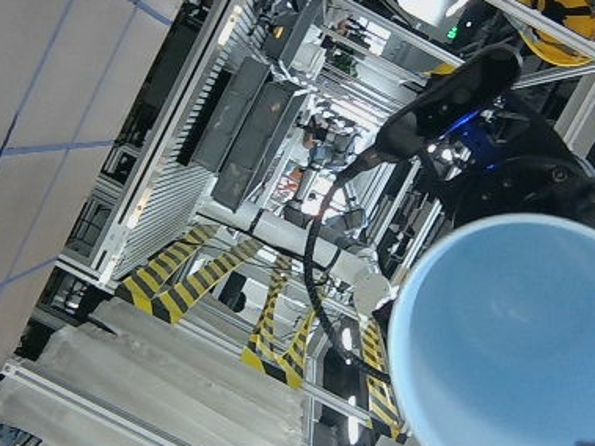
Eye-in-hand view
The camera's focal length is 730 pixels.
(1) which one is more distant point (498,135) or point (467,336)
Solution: point (498,135)
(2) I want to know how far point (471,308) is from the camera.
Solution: approximately 0.319 m
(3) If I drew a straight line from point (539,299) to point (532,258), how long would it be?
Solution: approximately 0.022 m
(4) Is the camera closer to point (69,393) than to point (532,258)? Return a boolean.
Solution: false
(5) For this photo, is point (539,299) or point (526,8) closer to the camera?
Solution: point (539,299)
